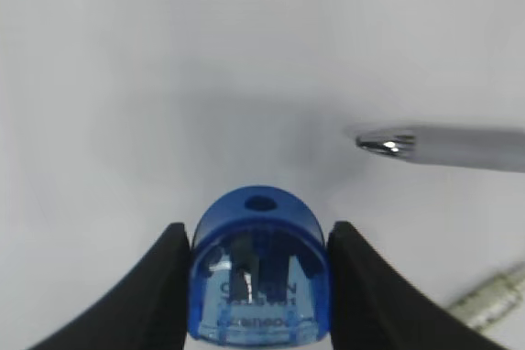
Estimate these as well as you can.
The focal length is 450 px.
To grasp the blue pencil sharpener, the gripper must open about 3 cm.
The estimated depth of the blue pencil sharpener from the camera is 10 cm.
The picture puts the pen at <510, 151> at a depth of 13 cm.
